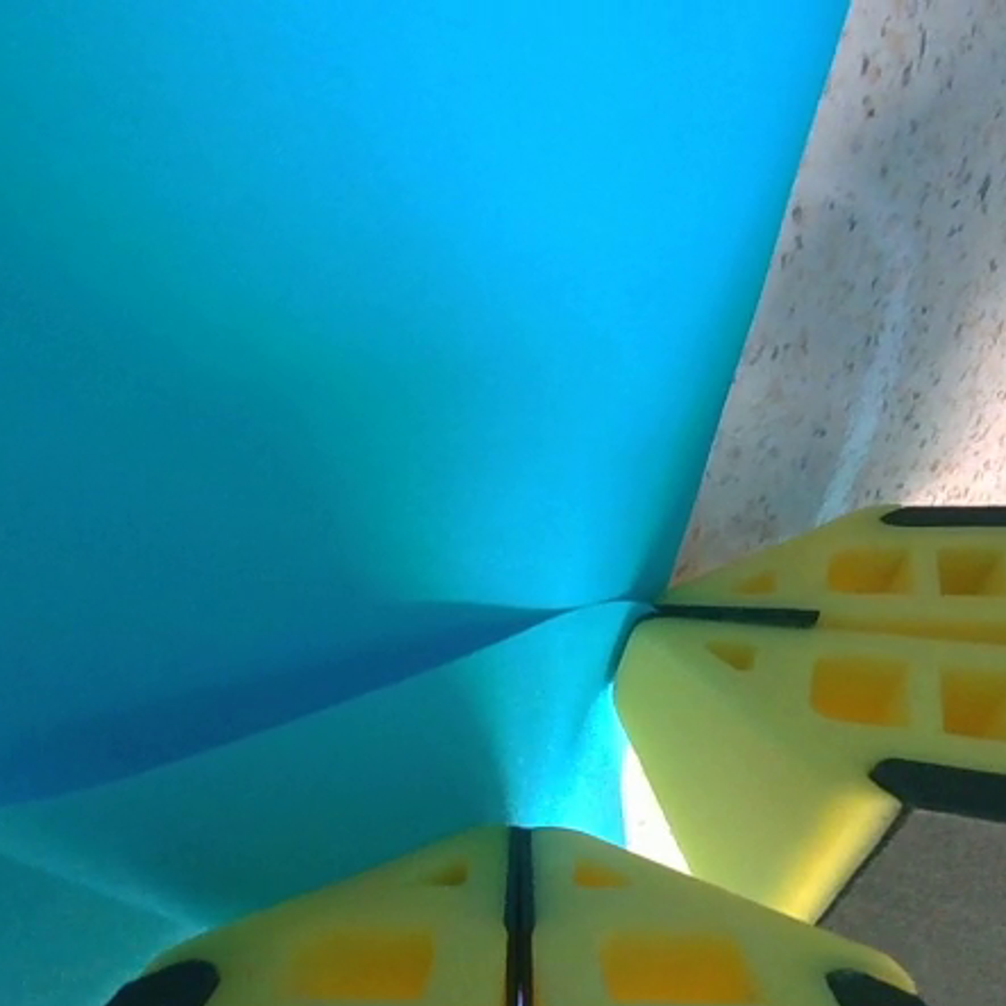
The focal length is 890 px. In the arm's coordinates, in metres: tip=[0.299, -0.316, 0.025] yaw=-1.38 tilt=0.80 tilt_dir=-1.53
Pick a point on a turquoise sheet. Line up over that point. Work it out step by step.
Turquoise sheet: pixel (260, 362)
Spot straight below the gripper: (455, 813)
Gap right in the image ≈ -0.013 m
Gap up in the image ≈ 0.056 m
Image right, in the arm's axes = (cos(yaw), sin(yaw)) = (cos(-1.38), sin(-1.38)) = (0.190, -0.982)
Image up, in the arm's axes = (-sin(yaw), cos(yaw)) = (0.982, 0.190)
Move = gap right · image right + gap up · image up = -0.013 · (0.190, -0.982) + 0.056 · (0.982, 0.190) = (0.053, 0.023) m
New position = tip + move = (0.299, -0.316) + (0.053, 0.023) = (0.352, -0.293) m
Length of the move = √(0.053² + 0.023²) = 0.058 m
Lined up before moving (within 0.02 m)? 0.058 ≥ 0.02, so no
